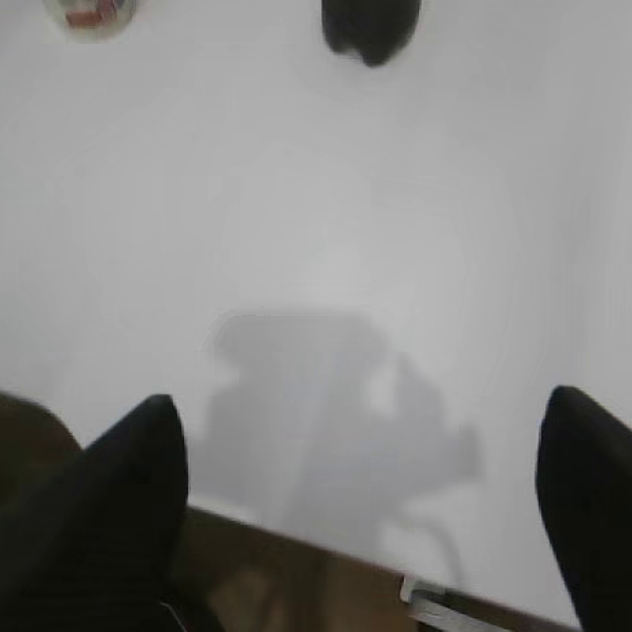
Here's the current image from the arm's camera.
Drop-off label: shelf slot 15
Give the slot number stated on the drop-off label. Slot 15
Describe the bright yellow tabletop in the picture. The tabletop is not yellow; it is a plain white or light grey surface.
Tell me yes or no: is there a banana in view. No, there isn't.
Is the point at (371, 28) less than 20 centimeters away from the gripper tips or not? nope
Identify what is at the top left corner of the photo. A roundish, clear-looking object with a red patch, partly cut off
